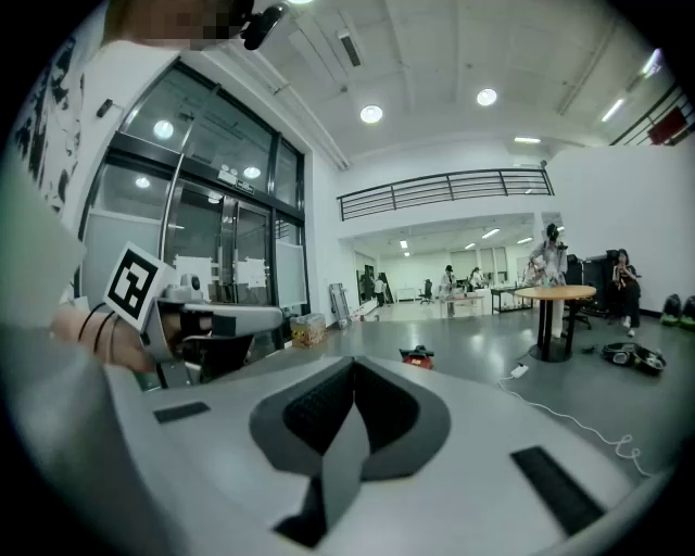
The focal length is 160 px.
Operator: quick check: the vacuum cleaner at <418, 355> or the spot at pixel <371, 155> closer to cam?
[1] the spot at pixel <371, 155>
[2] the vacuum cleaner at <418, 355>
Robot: [2]
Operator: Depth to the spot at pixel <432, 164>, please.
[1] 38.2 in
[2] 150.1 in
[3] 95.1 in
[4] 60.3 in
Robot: [2]
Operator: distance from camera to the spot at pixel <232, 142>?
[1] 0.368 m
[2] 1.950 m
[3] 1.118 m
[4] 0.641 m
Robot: [2]
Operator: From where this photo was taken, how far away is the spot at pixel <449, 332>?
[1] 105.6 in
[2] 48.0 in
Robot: [1]
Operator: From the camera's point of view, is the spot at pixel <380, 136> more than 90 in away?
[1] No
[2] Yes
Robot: [2]
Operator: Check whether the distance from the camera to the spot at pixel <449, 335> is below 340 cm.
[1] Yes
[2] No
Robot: [1]
